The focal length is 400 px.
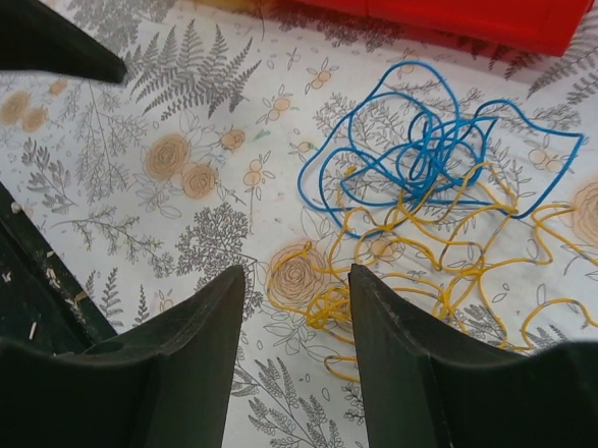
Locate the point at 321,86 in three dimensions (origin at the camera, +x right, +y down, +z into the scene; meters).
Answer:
(0.016, -0.099, 0.286)

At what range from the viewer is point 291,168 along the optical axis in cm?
27.0

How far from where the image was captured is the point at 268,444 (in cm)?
21.5

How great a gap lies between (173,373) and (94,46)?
11.7cm

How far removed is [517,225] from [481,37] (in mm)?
111

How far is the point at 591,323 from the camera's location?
0.617 ft

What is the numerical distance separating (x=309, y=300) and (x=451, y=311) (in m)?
0.079

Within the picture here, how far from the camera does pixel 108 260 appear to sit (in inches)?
11.55

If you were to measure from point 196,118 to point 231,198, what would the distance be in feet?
0.270

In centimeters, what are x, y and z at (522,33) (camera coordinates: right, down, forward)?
(12.2, -10.5, 21.6)

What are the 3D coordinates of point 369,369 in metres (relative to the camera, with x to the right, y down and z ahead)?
(0.019, 0.040, 0.109)

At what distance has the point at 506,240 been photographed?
213mm

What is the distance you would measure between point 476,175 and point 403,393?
0.184 meters

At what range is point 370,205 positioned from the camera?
24.2cm

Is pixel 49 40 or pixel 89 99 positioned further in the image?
pixel 89 99

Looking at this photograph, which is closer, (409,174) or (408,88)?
(409,174)

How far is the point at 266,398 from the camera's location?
22.4cm

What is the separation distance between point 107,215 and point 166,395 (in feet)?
0.910

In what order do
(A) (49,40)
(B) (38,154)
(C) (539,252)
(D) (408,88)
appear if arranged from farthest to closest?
(B) (38,154), (D) (408,88), (C) (539,252), (A) (49,40)

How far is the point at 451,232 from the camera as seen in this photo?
0.223 meters

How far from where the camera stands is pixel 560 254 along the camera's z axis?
0.202 meters

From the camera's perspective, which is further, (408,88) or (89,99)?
(89,99)

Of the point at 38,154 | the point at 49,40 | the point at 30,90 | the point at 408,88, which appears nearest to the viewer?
the point at 49,40
